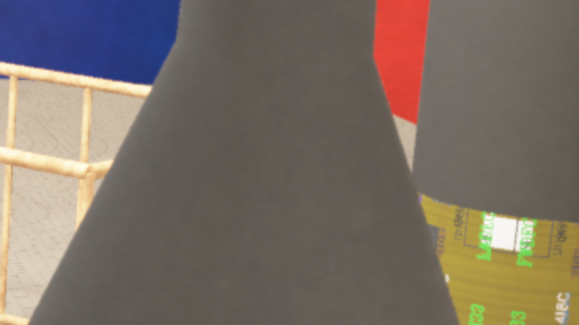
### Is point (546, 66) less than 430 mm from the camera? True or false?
false

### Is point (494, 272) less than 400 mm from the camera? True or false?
false

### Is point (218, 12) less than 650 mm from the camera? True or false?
true

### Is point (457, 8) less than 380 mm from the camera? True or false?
false

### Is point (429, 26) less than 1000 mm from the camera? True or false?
true

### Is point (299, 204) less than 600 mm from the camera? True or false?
true

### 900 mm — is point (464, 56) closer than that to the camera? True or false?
true

